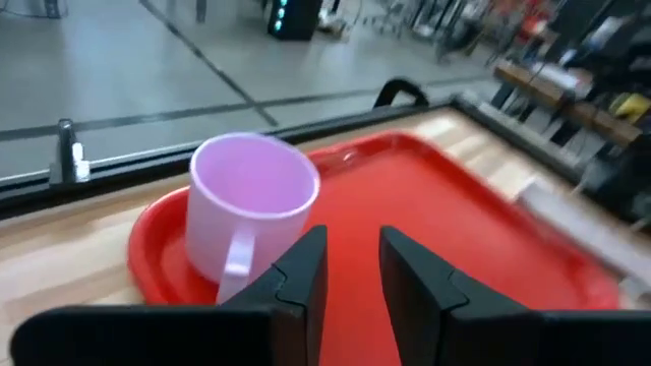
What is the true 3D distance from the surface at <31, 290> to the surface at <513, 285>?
43.9 cm.

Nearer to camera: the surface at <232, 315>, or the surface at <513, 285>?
The surface at <232, 315>.

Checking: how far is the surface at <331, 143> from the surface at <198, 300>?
30.0 cm.

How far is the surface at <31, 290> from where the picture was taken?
21.4 cm.

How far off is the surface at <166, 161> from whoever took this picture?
32.8 cm.

